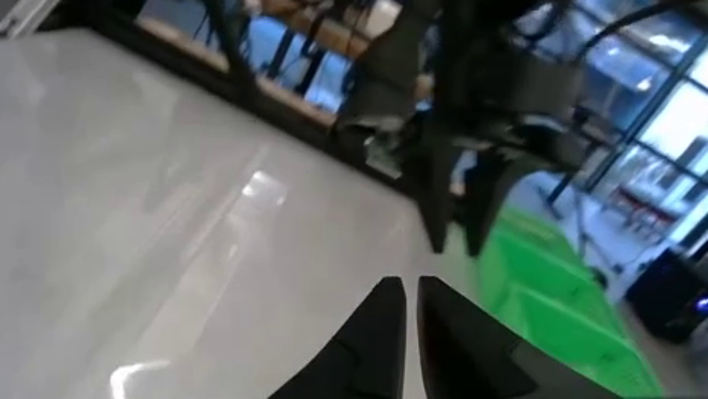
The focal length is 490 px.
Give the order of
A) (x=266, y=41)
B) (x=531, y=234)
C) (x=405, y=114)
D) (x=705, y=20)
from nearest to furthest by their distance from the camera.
(x=405, y=114) < (x=531, y=234) < (x=266, y=41) < (x=705, y=20)

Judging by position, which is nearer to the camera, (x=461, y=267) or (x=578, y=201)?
(x=461, y=267)

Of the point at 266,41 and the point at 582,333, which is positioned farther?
the point at 266,41

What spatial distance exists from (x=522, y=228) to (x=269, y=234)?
39.9 centimetres

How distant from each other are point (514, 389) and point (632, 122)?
483.0cm

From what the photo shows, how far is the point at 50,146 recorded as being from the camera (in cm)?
40.6

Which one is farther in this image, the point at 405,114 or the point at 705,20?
the point at 705,20

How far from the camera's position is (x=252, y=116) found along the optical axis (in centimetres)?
67.1

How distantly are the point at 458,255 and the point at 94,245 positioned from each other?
40.9cm

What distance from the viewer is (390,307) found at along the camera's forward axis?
87 mm

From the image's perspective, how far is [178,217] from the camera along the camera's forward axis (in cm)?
40.5

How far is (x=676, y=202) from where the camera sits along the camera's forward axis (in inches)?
160.86

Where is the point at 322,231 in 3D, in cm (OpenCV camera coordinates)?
(-3.1, 3.2, 49.7)

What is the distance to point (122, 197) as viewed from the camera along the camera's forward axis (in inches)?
15.42

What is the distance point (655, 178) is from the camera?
417.1cm

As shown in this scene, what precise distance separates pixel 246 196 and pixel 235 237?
0.244 feet

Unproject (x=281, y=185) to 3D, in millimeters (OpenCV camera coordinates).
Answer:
(-78, -14, 540)

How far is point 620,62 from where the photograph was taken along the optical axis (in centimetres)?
413.4

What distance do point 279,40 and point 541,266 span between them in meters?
2.090

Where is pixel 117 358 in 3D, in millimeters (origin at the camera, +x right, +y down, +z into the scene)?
(-129, 87, 269)

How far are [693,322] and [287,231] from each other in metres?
3.621

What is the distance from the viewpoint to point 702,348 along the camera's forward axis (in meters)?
3.206

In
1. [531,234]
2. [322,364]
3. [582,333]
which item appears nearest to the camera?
[322,364]
